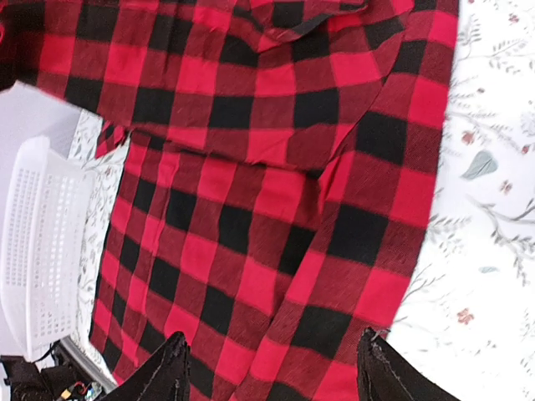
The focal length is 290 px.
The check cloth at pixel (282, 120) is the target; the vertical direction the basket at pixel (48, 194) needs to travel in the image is up.
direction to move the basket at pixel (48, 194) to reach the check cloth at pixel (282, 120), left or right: right
